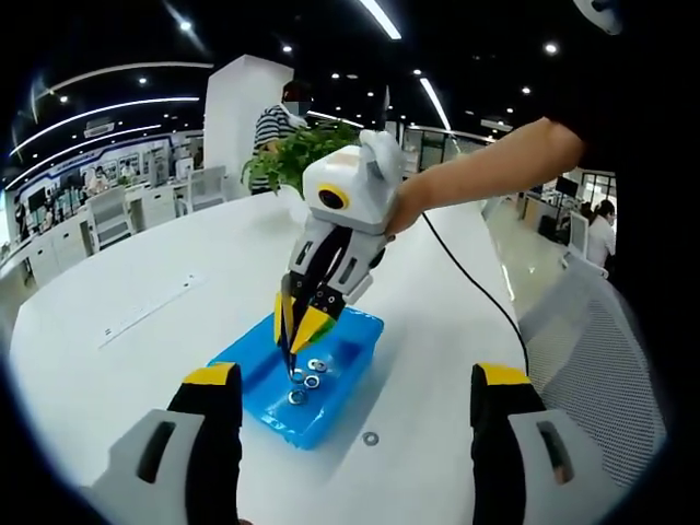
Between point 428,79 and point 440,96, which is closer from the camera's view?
point 428,79

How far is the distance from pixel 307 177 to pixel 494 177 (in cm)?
19.9

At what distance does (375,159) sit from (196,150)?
17.920ft

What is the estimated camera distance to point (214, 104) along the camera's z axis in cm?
244.1

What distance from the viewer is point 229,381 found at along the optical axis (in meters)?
0.08

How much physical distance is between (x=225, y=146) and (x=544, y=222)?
614.8 centimetres

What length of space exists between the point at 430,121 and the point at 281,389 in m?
6.39

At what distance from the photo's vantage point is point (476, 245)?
0.67 meters

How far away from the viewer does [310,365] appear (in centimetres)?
24.8

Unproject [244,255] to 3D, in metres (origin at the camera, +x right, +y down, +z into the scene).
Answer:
(-0.260, -0.019, 0.503)

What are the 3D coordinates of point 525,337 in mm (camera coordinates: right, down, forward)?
(306, 133, 315)

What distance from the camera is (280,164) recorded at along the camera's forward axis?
0.62 meters

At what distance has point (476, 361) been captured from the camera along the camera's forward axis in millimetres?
264

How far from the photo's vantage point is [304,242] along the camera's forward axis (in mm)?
222

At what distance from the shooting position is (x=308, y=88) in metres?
1.25

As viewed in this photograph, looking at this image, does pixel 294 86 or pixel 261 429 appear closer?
pixel 261 429

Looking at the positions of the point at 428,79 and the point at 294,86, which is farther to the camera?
the point at 428,79
